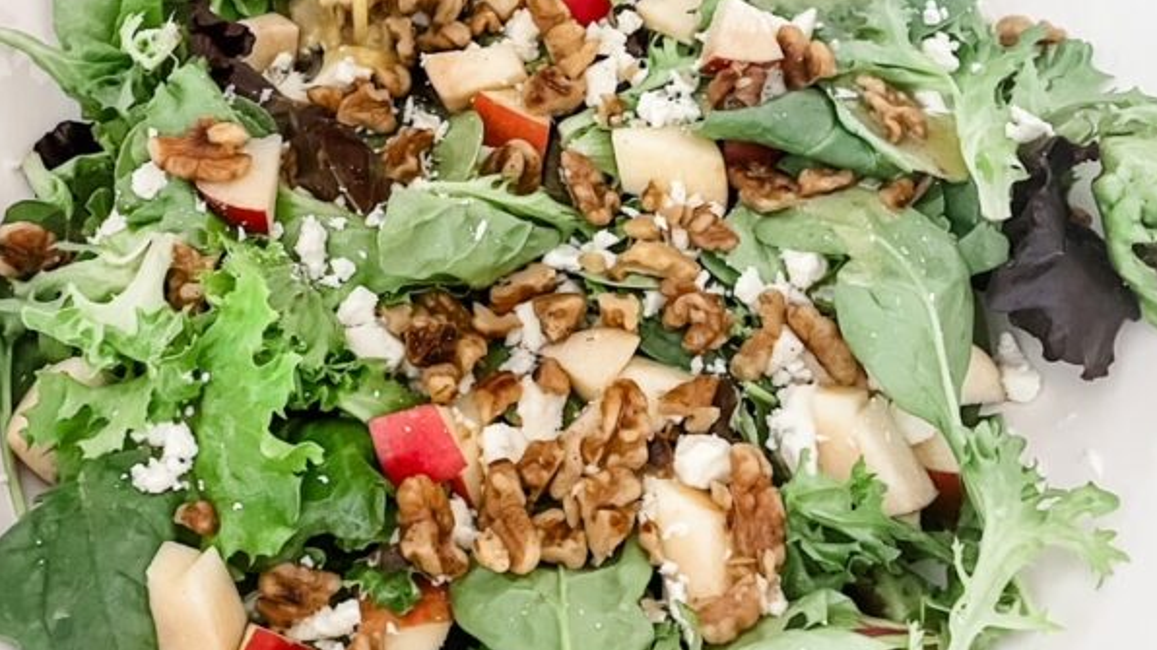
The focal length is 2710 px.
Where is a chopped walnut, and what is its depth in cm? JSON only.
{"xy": [507, 524], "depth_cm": 40.2}
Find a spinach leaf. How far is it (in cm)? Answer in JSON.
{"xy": [893, 297], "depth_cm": 41.2}
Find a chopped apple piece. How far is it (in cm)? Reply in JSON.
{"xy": [195, 612], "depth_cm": 39.0}
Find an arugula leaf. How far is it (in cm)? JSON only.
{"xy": [1006, 557], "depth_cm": 38.3}
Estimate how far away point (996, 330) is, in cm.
42.8
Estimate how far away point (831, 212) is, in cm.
43.0
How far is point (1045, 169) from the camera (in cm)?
42.5
